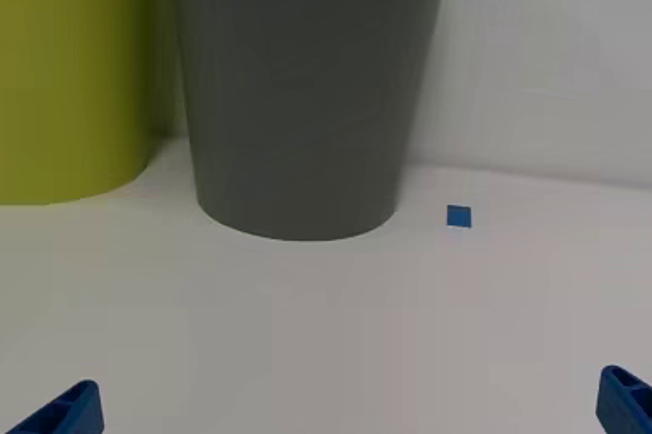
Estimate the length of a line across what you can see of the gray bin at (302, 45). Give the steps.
Actual size ~ 16.1 cm
Edges: (181, 51), (423, 68)
Size in the image = sqrt((423 - 181)**2 + (68 - 51)**2) = 243 px
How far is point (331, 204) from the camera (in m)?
0.460
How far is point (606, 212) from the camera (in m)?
0.563
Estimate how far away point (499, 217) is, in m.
0.533
